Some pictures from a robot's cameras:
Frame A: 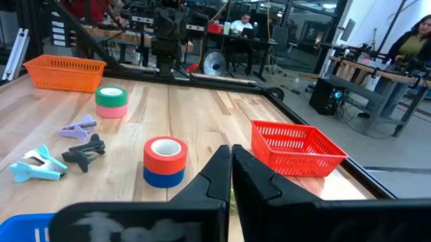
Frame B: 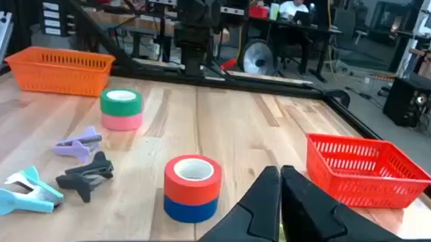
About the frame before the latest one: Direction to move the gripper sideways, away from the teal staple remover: right.
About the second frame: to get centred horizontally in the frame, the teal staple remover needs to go right.
